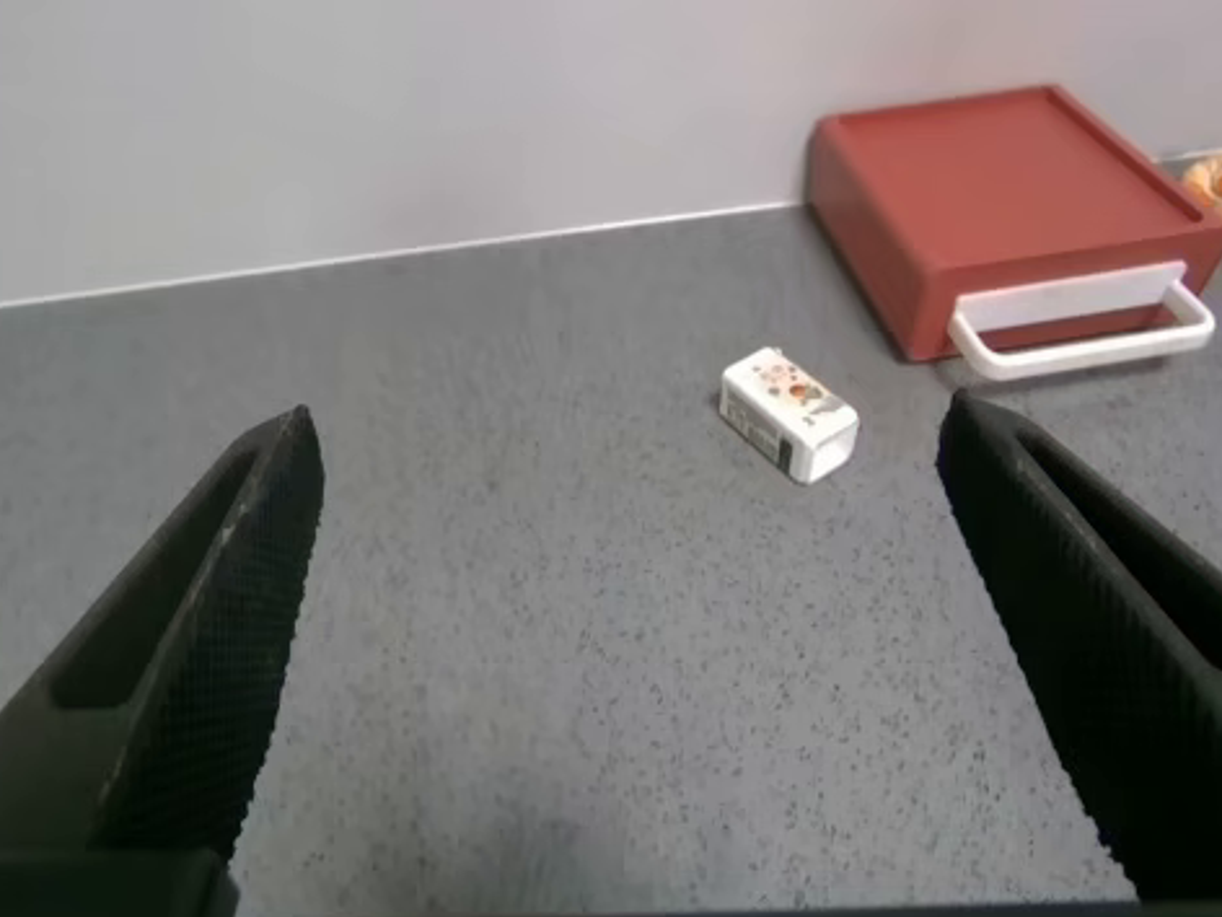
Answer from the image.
How long is the handle?
6.1 inches.
